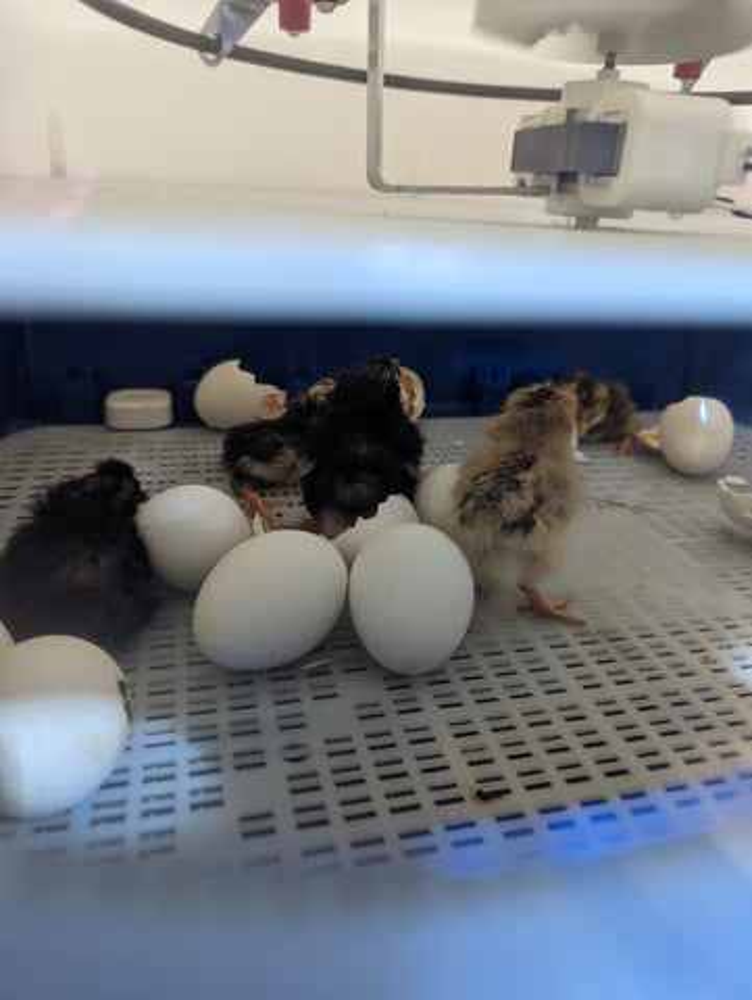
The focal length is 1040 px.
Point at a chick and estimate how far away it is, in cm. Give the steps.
Pixel: (521, 496)
Edges: (521, 609), (536, 386)
Size in the image = sqrt((536 - 521)**2 + (609 - 386)**2) = 224 px
True size ~ 8.1 cm
Depth = focal length * true size / size in the image = 1040 * 8.1 / 224 = 37.6 cm
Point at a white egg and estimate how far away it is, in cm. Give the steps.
Pixel: (269, 601)
Edges: (201, 648), (338, 553)
Size in the image = sqrt((338 - 201)**2 + (648 - 553)**2) = 167 px
True size ~ 5.6 cm
Depth = focal length * true size / size in the image = 1040 * 5.6 / 167 = 34.9 cm
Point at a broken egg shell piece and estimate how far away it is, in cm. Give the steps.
Pixel: (236, 396)
Edges: (194, 392), (286, 401)
Size in the image = sqrt((286 - 194)**2 + (401 - 392)**2) = 92 px
True size ~ 4.2 cm
Depth = focal length * true size / size in the image = 1040 * 4.2 / 92 = 47.5 cm
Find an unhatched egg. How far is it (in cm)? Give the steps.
Pixel: (411, 598)
Edges: (411, 671), (413, 526)
Size in the image = sqrt((413 - 411)**2 + (671 - 526)**2) = 145 px
True size ~ 4.9 cm
Depth = focal length * true size / size in the image = 1040 * 4.9 / 145 = 35.1 cm
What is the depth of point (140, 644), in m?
0.369
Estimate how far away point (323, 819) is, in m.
0.306
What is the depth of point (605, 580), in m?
0.427
